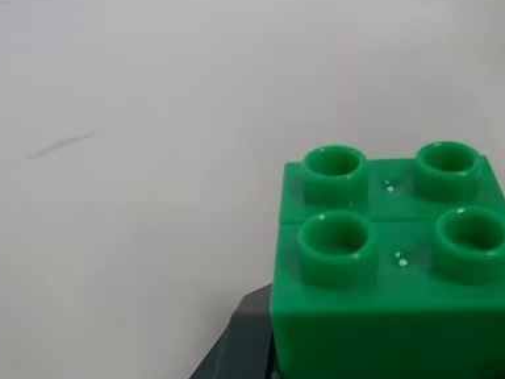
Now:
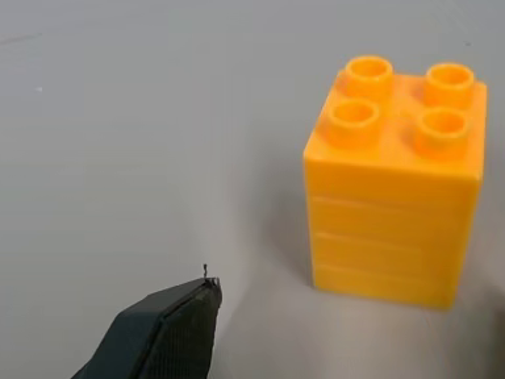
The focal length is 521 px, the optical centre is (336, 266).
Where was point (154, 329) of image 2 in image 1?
on the gripper
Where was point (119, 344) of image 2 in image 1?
on the gripper
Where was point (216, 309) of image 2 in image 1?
on the gripper
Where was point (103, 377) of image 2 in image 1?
on the gripper
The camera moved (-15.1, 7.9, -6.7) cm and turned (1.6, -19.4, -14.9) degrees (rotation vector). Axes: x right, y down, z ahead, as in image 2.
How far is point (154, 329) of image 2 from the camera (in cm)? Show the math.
Same point in image 1: it moves with the camera, so can't triangulate
Depth ~ 7.0 cm
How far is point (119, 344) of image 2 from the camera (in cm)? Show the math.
Same point in image 1: it moves with the camera, so can't triangulate
Depth ~ 6.7 cm
